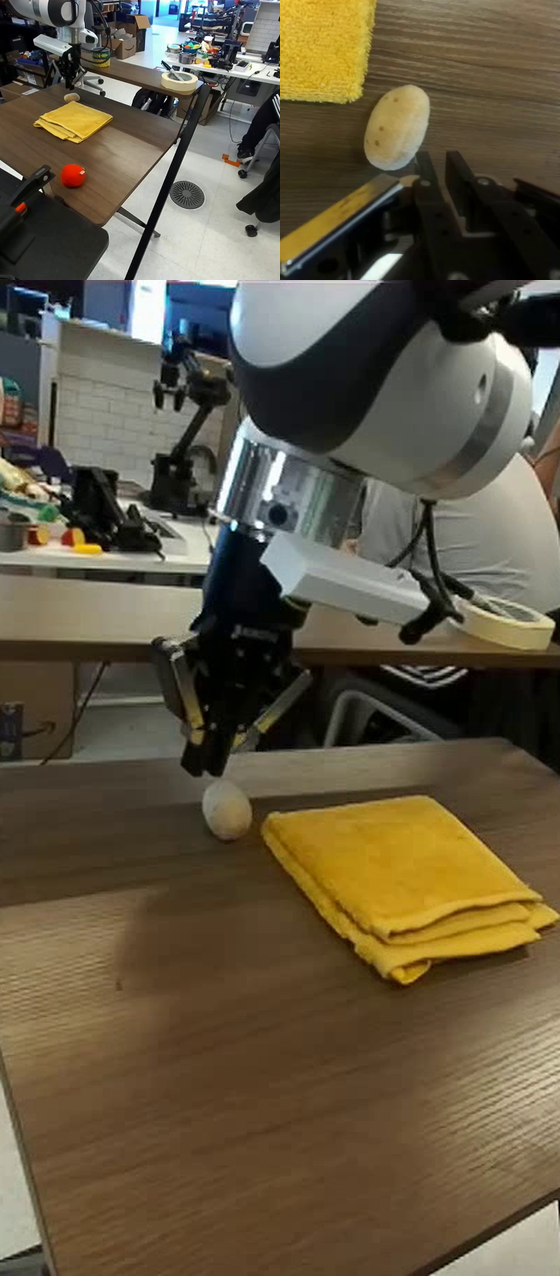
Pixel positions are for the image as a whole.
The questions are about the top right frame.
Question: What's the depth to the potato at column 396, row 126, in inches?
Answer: 7.4 in, roughly.

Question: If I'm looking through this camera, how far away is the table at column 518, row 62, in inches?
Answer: That's 8.7 in.

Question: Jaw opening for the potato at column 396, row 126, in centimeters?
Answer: I'd estimate 4.0 cm.

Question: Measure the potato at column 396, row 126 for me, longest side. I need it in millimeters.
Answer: That's around 63 mm.

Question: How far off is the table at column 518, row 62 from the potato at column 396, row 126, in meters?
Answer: ~0.113 m

